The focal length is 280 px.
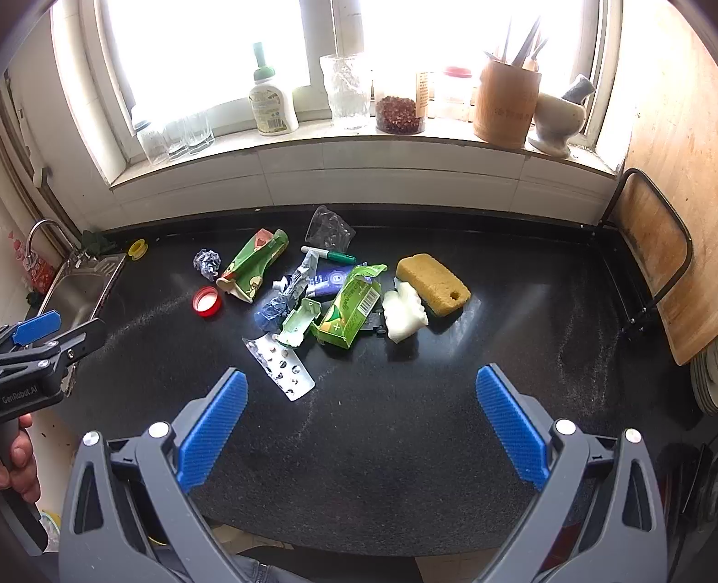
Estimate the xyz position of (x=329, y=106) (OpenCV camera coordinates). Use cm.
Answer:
(-5.4, -32.4, 41.3)

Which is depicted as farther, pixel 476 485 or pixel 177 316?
pixel 177 316

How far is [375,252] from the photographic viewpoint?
47.3cm

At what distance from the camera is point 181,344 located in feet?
1.279

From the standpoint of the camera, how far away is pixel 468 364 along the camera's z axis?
345 mm

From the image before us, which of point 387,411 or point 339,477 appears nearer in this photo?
point 339,477

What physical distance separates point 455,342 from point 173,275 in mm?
534

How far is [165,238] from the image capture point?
0.563 metres

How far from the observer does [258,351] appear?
0.374 meters

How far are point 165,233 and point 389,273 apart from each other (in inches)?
21.53

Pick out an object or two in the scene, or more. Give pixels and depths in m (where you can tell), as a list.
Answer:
- white sponge (404, 312): 0.350 m
- yellow sponge (432, 283): 0.375 m
- wooden board (675, 156)

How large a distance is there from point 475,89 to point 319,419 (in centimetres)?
52.5

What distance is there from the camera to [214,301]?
417 mm

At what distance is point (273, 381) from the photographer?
0.351 m

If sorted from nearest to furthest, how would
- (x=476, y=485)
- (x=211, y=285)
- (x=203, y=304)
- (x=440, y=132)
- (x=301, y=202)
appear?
(x=476, y=485), (x=440, y=132), (x=203, y=304), (x=211, y=285), (x=301, y=202)

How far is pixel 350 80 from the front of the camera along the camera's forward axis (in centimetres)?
33.1

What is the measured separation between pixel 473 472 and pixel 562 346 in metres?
0.233

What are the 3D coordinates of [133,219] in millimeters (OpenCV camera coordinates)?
(-593, -188, 542)
